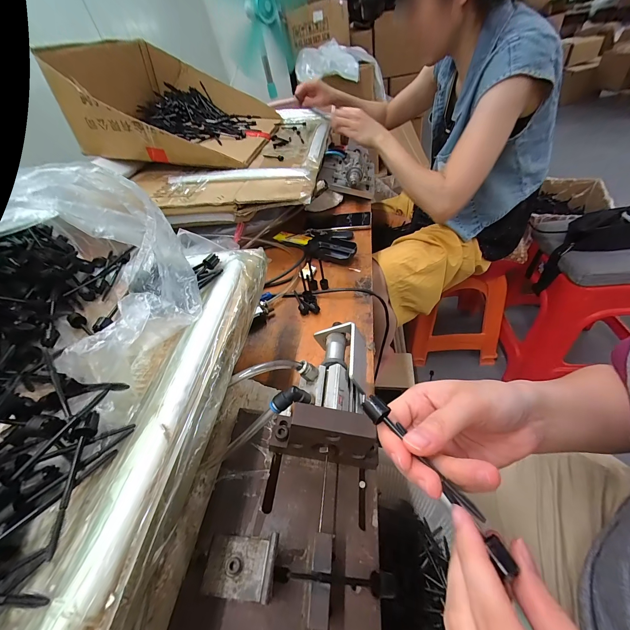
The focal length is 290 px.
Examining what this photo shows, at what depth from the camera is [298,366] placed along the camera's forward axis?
0.274 meters

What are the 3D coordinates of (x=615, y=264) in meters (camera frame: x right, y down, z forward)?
(0.794, -0.135, 0.758)

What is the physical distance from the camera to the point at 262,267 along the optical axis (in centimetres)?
36.9

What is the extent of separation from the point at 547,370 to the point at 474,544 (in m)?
1.068

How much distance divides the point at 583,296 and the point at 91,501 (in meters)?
1.071

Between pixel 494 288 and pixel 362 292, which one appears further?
pixel 494 288

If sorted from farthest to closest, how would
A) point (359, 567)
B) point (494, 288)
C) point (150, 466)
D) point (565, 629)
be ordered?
point (494, 288) → point (359, 567) → point (150, 466) → point (565, 629)

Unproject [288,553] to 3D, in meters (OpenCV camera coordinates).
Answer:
(-0.021, 0.189, 0.227)

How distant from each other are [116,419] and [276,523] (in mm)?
155

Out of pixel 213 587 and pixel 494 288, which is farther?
pixel 494 288

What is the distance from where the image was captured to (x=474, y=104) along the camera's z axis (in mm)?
590

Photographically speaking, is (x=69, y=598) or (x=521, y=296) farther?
(x=521, y=296)

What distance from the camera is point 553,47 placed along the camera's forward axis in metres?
0.540

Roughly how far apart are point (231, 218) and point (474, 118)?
1.746ft

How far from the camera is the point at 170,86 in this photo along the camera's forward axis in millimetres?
920

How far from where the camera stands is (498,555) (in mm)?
144

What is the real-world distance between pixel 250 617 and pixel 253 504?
0.221 feet

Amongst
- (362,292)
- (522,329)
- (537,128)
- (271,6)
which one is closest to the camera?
(362,292)

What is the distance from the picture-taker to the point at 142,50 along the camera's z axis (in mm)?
849

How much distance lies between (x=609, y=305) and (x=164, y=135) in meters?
1.206

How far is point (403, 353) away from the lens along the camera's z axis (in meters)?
1.040

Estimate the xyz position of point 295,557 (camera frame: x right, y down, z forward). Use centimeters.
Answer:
(-1.5, 19.1, 22.6)

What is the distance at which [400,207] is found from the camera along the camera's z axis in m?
1.043
